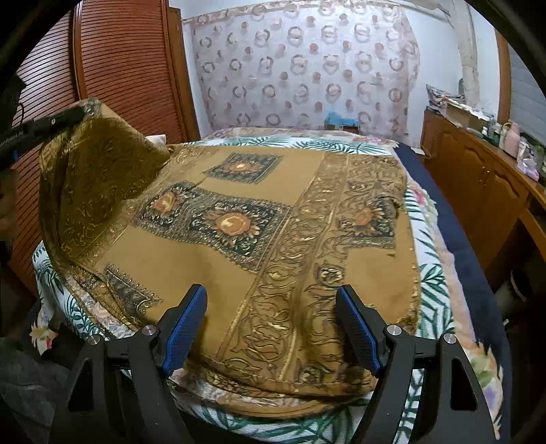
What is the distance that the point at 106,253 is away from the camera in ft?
0.689

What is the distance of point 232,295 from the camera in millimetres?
162

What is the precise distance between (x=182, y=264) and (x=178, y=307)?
0.111m

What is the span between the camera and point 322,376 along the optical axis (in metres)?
0.105

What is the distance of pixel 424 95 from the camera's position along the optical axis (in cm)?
134.1

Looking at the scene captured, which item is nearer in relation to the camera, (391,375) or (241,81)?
(391,375)

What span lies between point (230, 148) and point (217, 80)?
2.038 metres

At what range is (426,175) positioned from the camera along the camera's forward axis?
0.841m

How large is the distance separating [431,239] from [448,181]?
1616 millimetres

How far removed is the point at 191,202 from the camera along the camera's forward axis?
255 mm

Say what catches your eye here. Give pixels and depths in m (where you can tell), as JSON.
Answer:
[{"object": "slatted wooden wardrobe", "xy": [130, 68]}, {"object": "brown patterned cloth", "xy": [259, 219], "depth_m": 0.232}]

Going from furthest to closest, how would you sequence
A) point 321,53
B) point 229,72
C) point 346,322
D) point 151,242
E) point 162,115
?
point 229,72 > point 321,53 > point 162,115 > point 151,242 > point 346,322

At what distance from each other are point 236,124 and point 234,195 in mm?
2162

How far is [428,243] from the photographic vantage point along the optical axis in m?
0.197

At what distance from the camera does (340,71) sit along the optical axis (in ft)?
4.852

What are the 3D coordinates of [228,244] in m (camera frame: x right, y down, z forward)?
(-0.044, 0.012, 0.206)

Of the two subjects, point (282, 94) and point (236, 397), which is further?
point (282, 94)

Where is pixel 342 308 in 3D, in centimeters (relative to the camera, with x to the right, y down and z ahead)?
(3.9, 4.3, 10.9)
